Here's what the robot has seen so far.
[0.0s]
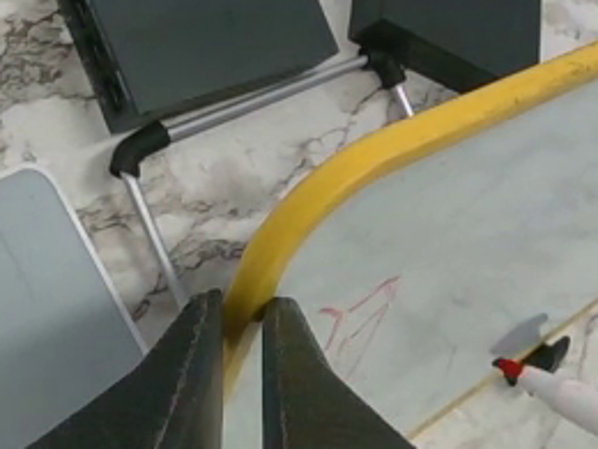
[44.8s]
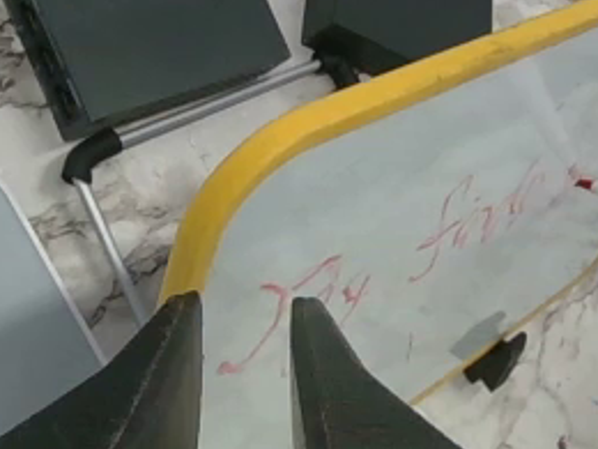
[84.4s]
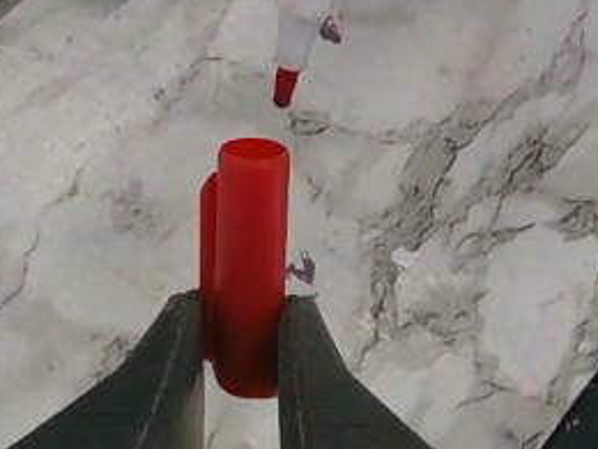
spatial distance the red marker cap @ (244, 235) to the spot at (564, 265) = 0.187 metres
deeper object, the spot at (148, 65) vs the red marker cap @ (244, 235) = the spot at (148, 65)
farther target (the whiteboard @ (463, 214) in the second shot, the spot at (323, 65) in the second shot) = the spot at (323, 65) in the second shot
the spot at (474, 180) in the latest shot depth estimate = 0.294 metres
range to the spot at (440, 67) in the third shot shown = 0.298 metres
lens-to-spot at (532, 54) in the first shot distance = 0.443 metres
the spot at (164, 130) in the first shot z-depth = 0.335 metres
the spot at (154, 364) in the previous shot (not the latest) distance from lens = 0.112 metres
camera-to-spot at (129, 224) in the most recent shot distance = 0.258 metres
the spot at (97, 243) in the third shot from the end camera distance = 0.319 metres
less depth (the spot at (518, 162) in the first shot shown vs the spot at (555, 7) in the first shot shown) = the spot at (518, 162) in the first shot shown
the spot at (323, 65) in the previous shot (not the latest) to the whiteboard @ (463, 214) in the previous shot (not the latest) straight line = 0.193 metres
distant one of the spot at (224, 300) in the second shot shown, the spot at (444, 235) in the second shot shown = the spot at (444, 235) in the second shot shown
